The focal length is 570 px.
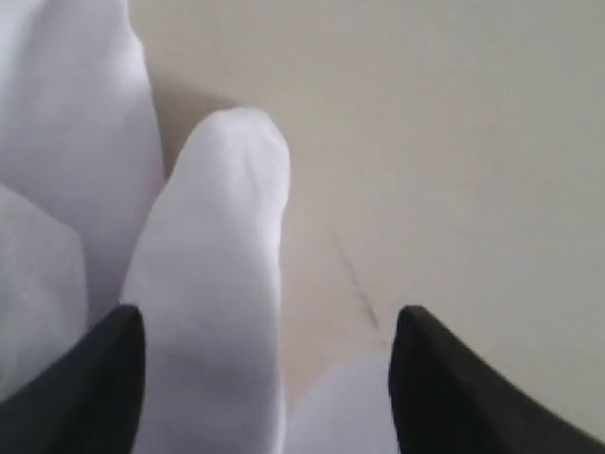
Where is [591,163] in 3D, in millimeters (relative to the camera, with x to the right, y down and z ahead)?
(94, -21, 192)

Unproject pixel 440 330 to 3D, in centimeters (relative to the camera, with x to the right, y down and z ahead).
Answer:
(2.4, 1.8, 10.5)

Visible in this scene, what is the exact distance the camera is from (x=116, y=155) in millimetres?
179

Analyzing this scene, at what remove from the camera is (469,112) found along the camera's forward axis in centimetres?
18.8

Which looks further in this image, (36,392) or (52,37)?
(52,37)

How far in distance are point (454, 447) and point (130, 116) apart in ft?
0.465

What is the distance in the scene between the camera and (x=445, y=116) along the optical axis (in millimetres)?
188

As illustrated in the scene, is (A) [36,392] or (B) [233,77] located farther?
(B) [233,77]

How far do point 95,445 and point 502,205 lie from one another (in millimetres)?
153

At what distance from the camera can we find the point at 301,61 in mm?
183

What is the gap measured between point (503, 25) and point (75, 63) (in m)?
0.139

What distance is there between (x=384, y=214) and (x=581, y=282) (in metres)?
0.067

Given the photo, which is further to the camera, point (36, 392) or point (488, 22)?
point (488, 22)

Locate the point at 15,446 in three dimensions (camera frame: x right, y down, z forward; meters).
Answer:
(-0.034, 0.026, 0.068)

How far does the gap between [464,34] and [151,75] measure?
102 millimetres

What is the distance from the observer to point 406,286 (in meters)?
0.189

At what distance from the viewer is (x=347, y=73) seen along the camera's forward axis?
0.606 ft

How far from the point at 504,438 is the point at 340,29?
0.465 feet

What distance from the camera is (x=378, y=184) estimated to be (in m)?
0.187

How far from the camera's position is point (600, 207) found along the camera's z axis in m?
0.193

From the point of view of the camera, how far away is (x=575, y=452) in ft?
0.240
